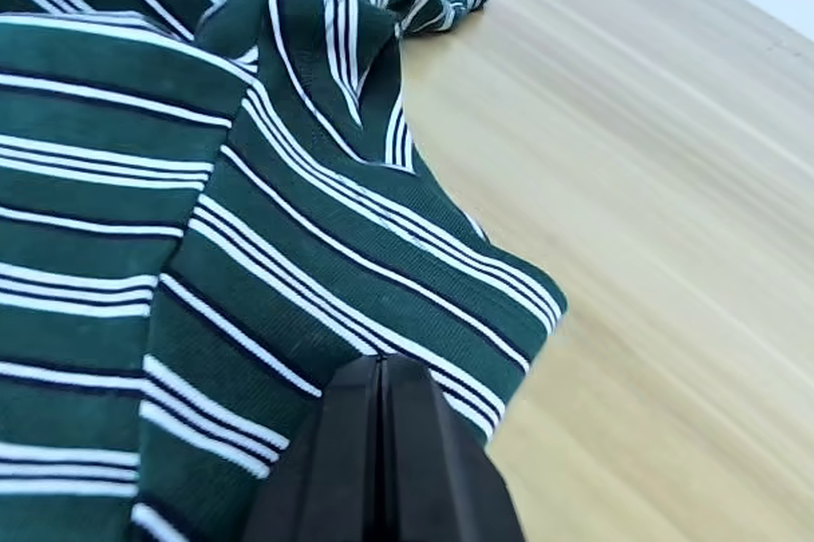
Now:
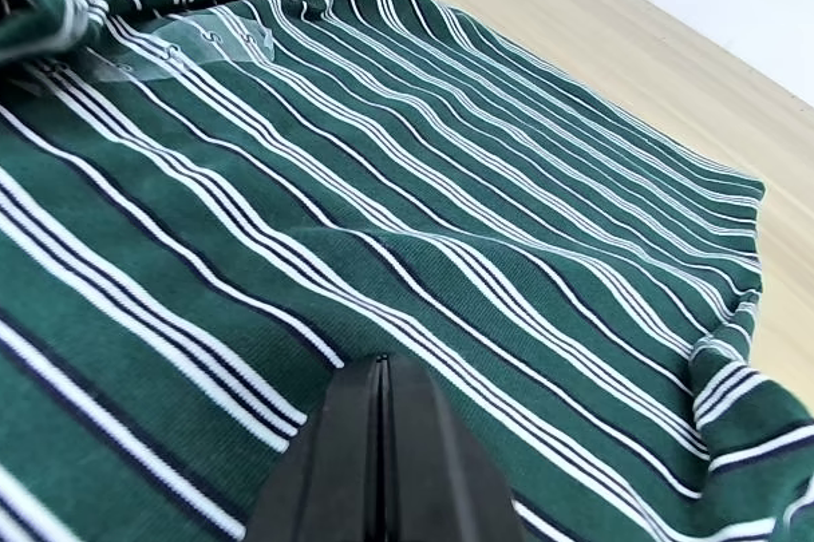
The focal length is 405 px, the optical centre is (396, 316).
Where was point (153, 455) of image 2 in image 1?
out of view
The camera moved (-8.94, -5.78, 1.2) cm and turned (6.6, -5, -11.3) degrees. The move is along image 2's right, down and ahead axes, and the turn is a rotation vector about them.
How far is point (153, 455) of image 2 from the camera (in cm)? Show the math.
Match in image 1: out of view, so can't triangulate
Depth ≈ 9.2 cm
